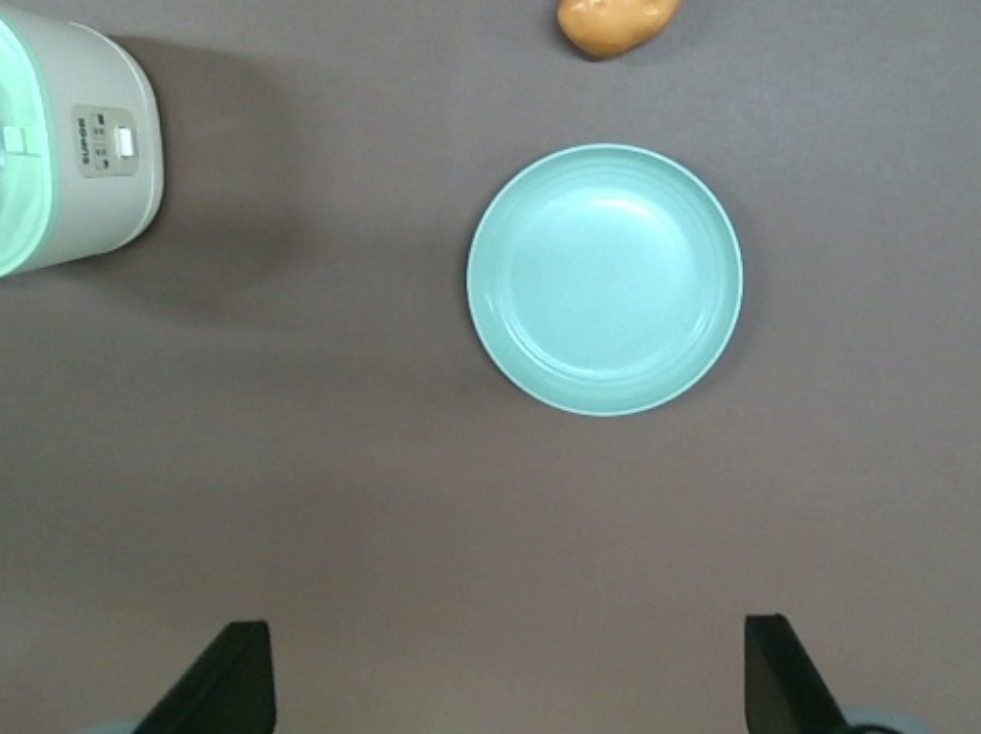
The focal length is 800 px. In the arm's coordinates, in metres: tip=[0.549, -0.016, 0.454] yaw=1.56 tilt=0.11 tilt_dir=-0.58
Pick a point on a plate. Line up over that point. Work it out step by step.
Plate: pixel (606, 260)
Spot straight below the gripper: (591, 275)
Error right in the image ≈ 0.011 m
Error up in the image ≈ 0.010 m
Image right, in the arm's axes = (cos(yaw), sin(yaw)) = (cos(1.56), sin(1.56)) = (0.011, 1.000)
Image up, in the arm's axes = (-sin(yaw), cos(yaw)) = (-1.000, 0.011)
Move = error right × image right + error up × image up = 0.011 × (0.011, 1.000) + 0.010 × (-1.000, 0.011) = (-0.010, 0.011) m
Goal = tip + move = (0.549, -0.016) + (-0.010, 0.011) = (0.539, -0.005) m
Distance to move = √((-0.010)² + 0.011²) = 0.015 m
Lined up already (within 0.02 m)? 0.015 < 0.02, so yes
